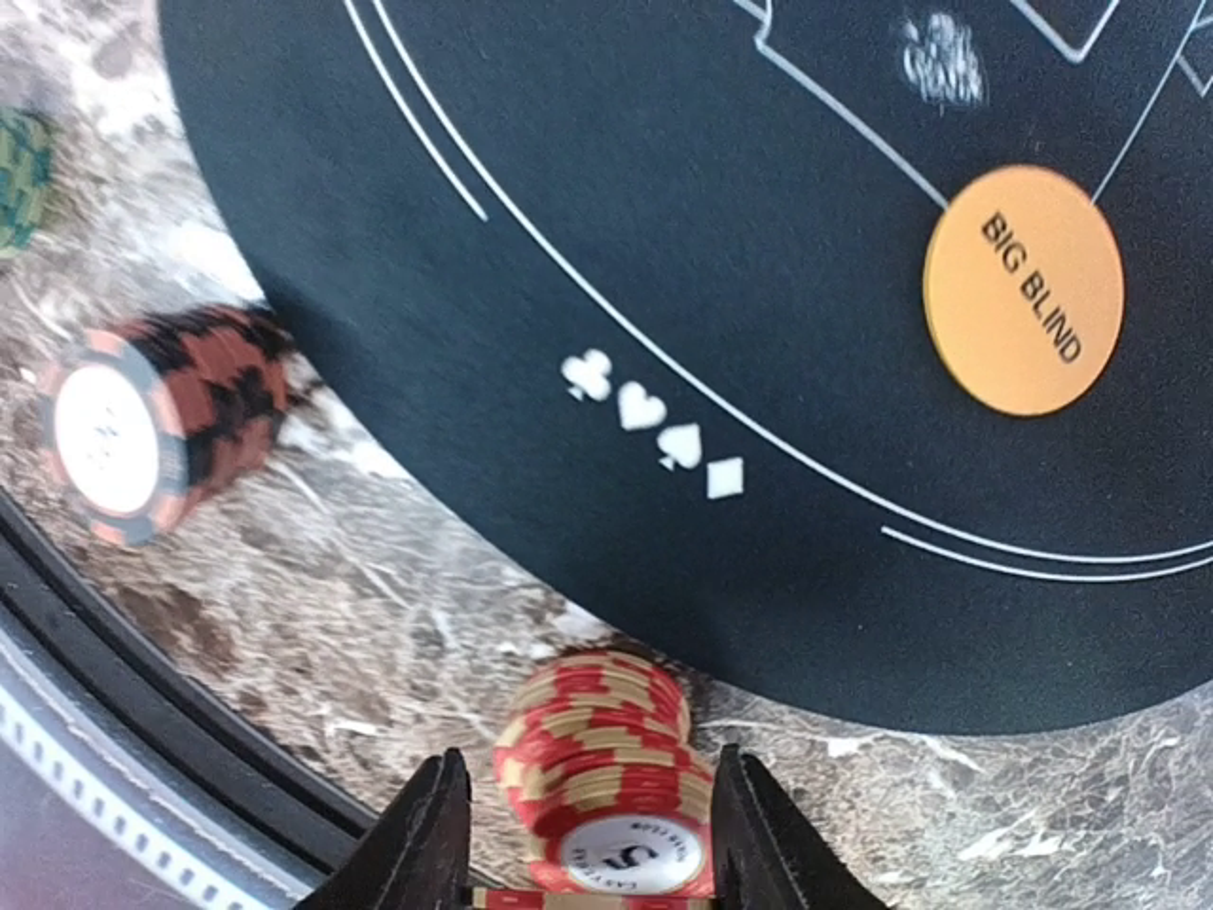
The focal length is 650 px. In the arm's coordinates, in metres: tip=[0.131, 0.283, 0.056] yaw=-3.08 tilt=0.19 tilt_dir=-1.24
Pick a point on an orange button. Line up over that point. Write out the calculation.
Orange button: pixel (1026, 279)
Going straight down, the gripper lands at: (595, 742)
Gap right in the picture ≈ 0.082 m
Gap up in the picture ≈ 0.079 m
Picture right, in the arm's axes = (cos(yaw), sin(yaw)) = (cos(-3.08), sin(-3.08)) = (-0.998, -0.062)
Picture up, in the arm's axes = (-sin(yaw), cos(yaw)) = (0.062, -0.998)
Move = gap right · picture right + gap up · picture up = 0.082 · (-0.998, -0.062) + 0.079 · (0.062, -0.998) = (-0.077, -0.084) m
Target = tip + move = (0.131, 0.283) + (-0.077, -0.084) = (0.054, 0.199) m
Distance to move = √((-0.077)² + (-0.084)²) = 0.114 m
Lined up before the move (within 0.02 m)? 0.114 ≥ 0.02, so no
